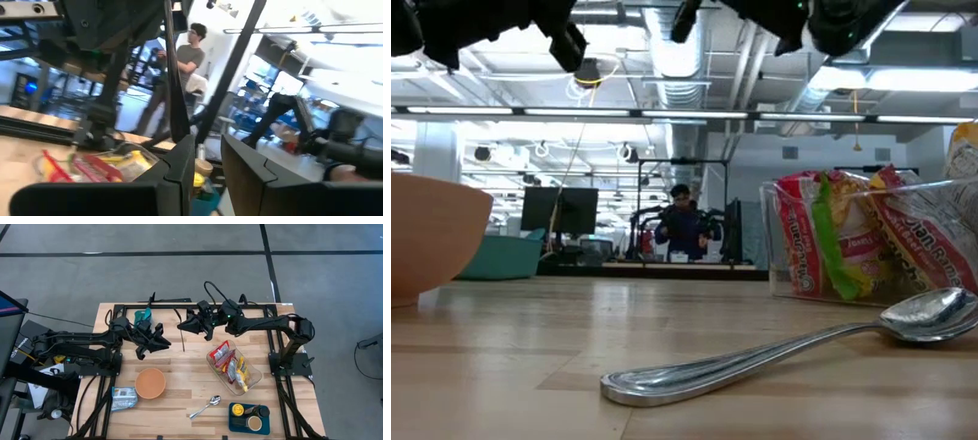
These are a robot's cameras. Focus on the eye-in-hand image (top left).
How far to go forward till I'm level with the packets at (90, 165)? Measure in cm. 21.2
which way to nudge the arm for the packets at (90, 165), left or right left
